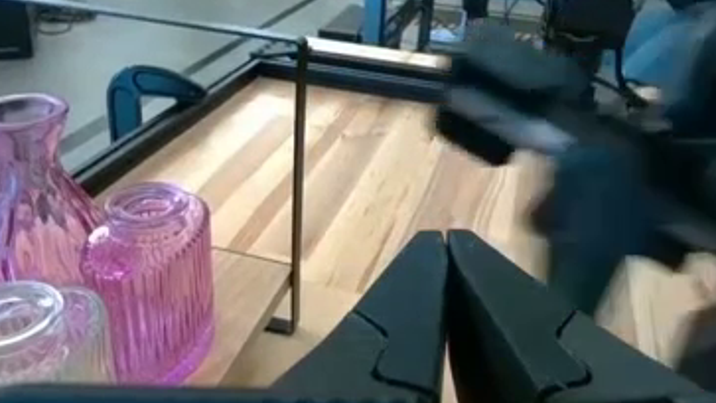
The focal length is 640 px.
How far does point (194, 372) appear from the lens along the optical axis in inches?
11.96

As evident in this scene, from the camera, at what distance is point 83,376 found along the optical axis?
0.748 ft

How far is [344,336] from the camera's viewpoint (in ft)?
0.227

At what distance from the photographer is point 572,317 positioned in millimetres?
73

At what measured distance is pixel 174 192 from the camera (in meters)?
0.286

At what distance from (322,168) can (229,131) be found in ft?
0.395

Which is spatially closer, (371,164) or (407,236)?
(407,236)

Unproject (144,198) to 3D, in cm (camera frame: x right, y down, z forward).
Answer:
(-9.1, -0.2, 28.0)

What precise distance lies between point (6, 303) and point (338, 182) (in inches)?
14.10

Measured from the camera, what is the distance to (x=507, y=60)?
0.589 feet

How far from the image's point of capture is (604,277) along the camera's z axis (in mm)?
175

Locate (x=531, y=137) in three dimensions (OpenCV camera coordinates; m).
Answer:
(0.051, -0.019, 0.186)

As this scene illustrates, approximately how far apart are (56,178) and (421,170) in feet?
1.152

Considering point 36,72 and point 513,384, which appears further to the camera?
point 36,72

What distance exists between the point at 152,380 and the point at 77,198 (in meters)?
0.088

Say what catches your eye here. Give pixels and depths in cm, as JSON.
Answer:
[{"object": "pink vases", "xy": [16, 224], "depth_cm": 28.1}]

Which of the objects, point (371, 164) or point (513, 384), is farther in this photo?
point (371, 164)

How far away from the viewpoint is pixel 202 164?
57.5 centimetres
